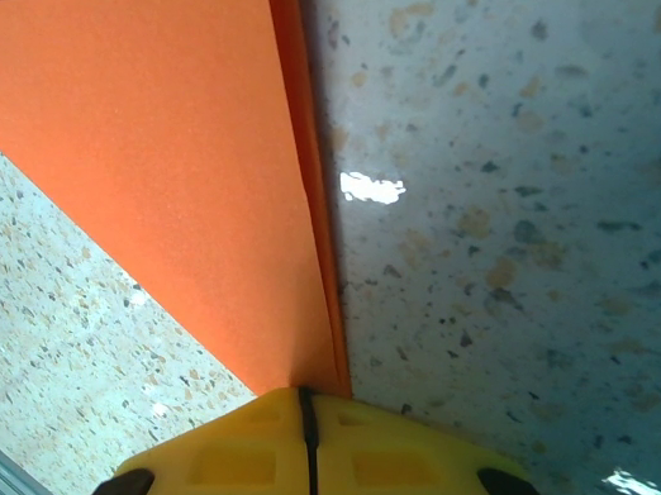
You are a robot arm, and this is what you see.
the surface at column 628, row 472 → the surface at column 283, row 408 length: 5 cm
the surface at column 226, row 390 depth from viewpoint: 11 cm
the surface at column 23, row 280 distance to camera: 13 cm
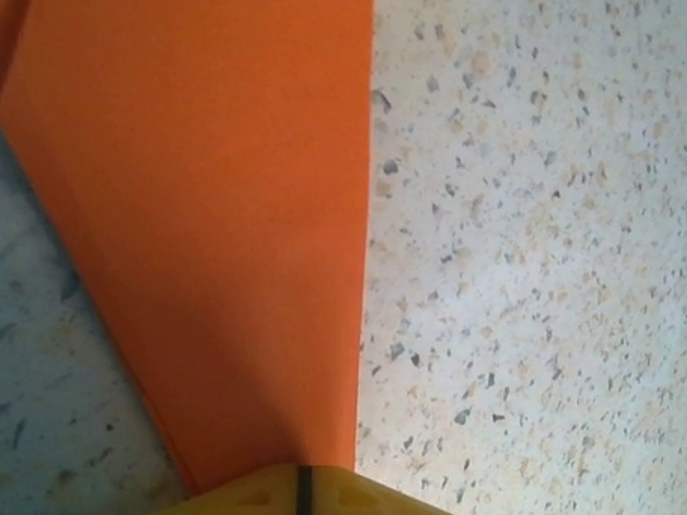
the surface at column 537, row 202 → the surface at column 220, row 252 length: 7 cm
the surface at column 537, row 202 depth from viewpoint: 12 cm
the surface at column 543, row 17 distance to camera: 11 cm
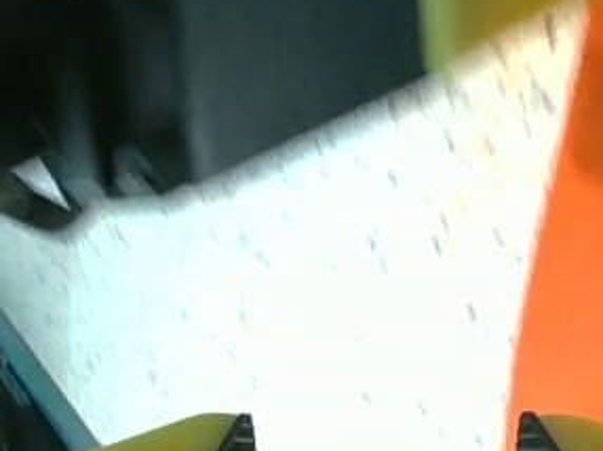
the surface at column 275, row 287 → the surface at column 197, row 20 length: 13 cm
the surface at column 197, row 20 depth from viewpoint: 11 cm
the surface at column 247, row 41 distance to camera: 10 cm
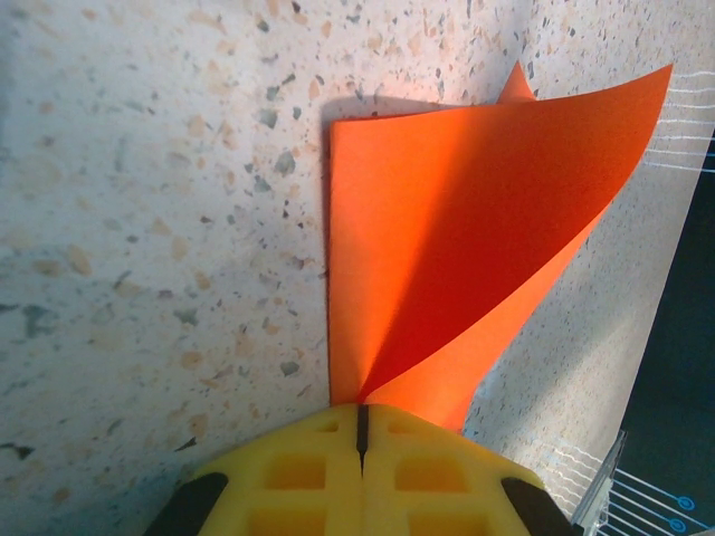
the surface at column 690, row 281 → the surface at column 246, row 155 length: 66 cm
the surface at column 430, row 195 depth from viewpoint: 9 cm
the surface at column 620, row 341 distance to camera: 36 cm
